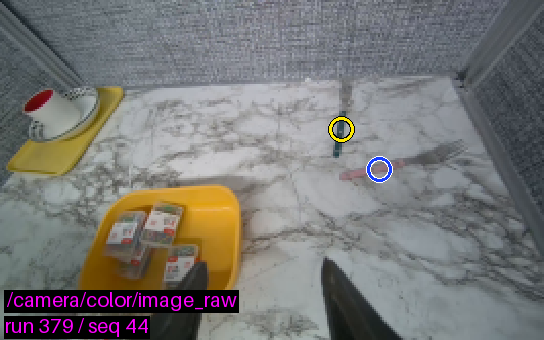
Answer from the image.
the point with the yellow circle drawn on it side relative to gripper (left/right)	right
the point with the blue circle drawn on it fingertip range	34.7 cm
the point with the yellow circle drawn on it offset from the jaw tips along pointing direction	34.4 cm
